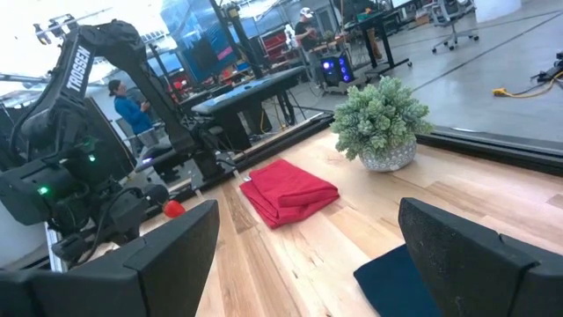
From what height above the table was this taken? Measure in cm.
25.1
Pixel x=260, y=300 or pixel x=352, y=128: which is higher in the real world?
pixel x=352, y=128
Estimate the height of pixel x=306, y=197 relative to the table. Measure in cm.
2.1
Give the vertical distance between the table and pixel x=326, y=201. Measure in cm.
0.0
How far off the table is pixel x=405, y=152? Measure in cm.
3.2
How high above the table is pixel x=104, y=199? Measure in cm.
14.6
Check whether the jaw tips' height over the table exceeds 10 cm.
Yes
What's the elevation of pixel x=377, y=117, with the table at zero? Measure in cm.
10.7
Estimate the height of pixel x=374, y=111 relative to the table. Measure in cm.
11.7
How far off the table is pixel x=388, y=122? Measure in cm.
9.9
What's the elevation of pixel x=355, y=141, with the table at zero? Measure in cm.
8.0
